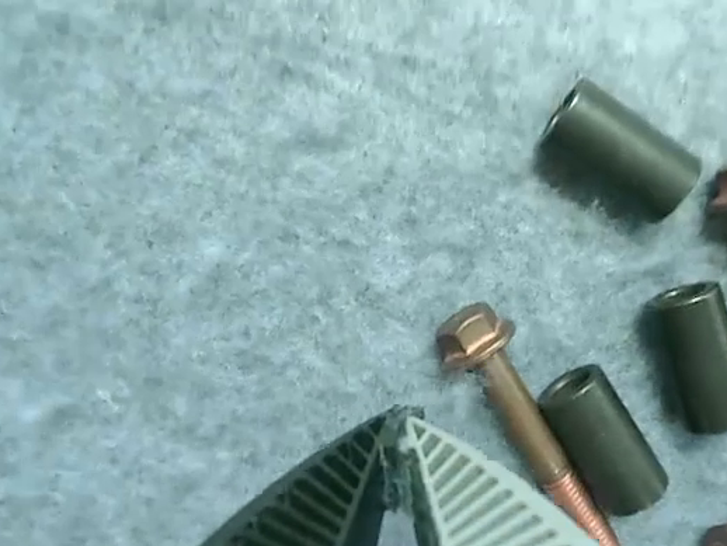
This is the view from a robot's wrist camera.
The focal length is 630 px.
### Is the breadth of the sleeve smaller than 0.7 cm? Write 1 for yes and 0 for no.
0

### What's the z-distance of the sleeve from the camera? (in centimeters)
15.0

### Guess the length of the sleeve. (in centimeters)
3.7

